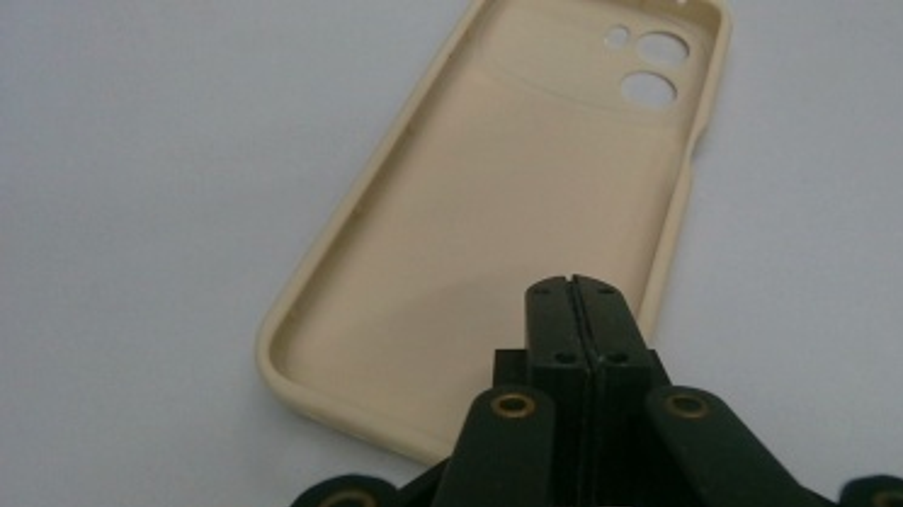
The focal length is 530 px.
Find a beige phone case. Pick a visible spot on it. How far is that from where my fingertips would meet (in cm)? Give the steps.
Where the fingertips would meet: at (560, 325), depth ≈ 11.4 cm
Beige phone case: at (520, 188), depth ≈ 14.9 cm
Ahead = object depth − fingertip depth = 14.9 − 11.4 = 3.5 cm
Right of the fingertips ≈ -0.8 cm
Down from the fingertips ≈ -3.7 cm
Total distance = √(ahead² + right² + down²) = √(3.5² + (-0.8)² + (-3.7)²) = 5.2 cm
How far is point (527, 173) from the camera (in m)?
0.152
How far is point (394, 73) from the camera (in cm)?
16.8
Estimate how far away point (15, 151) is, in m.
0.146
